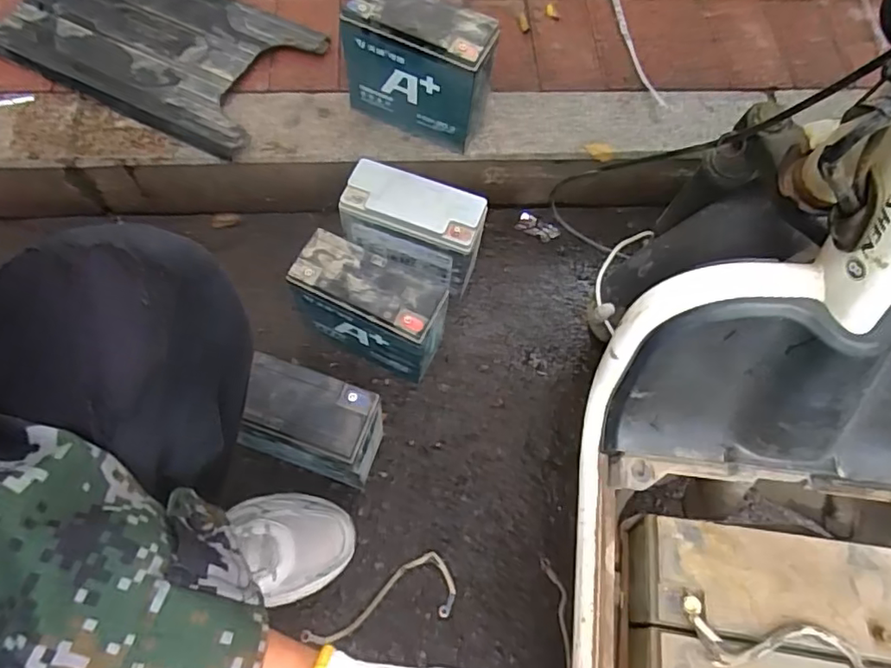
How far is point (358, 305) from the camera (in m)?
0.701
